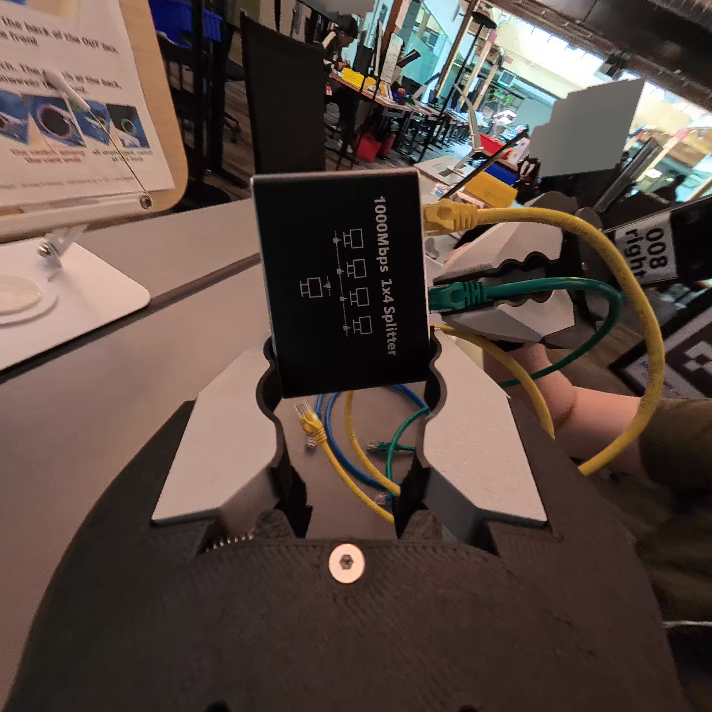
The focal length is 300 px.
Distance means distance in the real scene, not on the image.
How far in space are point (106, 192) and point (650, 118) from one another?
7548 millimetres

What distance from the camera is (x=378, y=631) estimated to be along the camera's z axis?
4.3 cm

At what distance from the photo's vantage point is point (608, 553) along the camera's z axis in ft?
0.179

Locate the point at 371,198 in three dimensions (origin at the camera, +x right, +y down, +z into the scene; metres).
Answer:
(0.006, -0.056, 0.107)

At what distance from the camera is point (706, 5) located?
3.419 meters

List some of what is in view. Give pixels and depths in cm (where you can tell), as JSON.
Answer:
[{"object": "green cord", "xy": [458, 296]}, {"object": "loose yellow plug", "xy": [310, 425], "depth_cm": 31.6}, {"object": "yellow cord", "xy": [448, 217]}, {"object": "black switch", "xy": [343, 285], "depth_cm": 11.2}, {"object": "blue cord", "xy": [341, 458]}, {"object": "grey table", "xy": [115, 404], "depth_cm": 28.9}]

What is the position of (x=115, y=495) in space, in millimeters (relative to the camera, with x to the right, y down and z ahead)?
(-52, 30, 65)

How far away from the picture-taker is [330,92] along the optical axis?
3813 millimetres

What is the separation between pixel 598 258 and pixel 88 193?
1.292 ft

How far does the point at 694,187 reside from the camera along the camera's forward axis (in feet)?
15.237

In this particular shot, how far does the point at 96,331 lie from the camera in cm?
33.3

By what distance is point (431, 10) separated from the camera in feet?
15.809

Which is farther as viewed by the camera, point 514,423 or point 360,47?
point 360,47

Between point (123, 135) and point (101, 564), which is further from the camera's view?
point (123, 135)

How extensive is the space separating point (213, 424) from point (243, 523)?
0.092 feet

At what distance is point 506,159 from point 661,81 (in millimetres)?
3461

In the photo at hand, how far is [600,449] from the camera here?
0.387 m

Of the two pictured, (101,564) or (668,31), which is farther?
(668,31)
